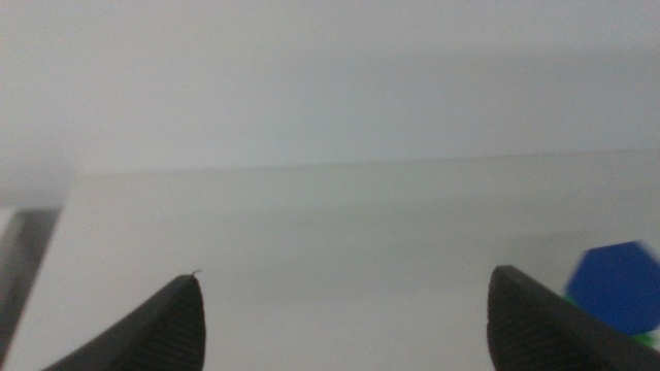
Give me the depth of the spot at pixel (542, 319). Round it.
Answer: 0.09 m
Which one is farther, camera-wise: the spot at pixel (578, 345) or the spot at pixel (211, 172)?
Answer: the spot at pixel (211, 172)
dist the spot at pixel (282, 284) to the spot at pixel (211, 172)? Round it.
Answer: 0.22 m
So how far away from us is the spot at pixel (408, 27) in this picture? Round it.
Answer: 0.56 m
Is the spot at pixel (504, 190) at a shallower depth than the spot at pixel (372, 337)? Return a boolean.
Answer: false
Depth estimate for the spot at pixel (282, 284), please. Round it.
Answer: 0.50 m
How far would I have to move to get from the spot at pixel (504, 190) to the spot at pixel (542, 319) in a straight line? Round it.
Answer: 0.59 m
